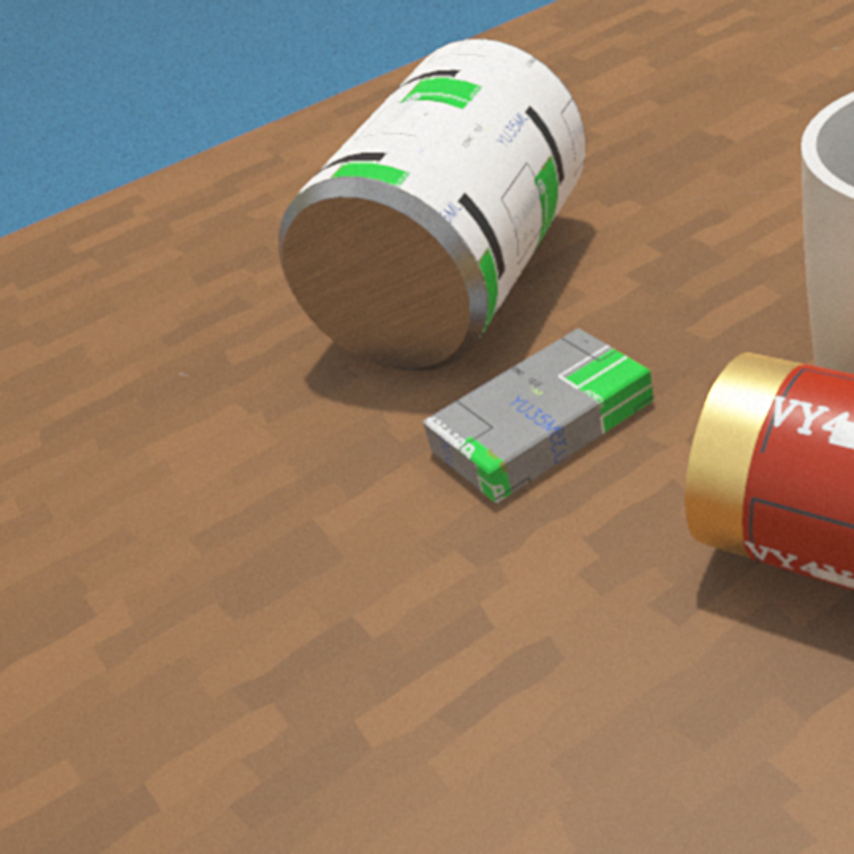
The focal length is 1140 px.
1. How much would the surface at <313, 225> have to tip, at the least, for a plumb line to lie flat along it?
0°
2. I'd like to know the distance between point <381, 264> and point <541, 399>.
67 mm
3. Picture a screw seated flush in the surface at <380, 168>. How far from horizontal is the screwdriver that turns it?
80°
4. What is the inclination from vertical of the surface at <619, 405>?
0°
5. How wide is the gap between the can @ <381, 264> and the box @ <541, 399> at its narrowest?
17 mm
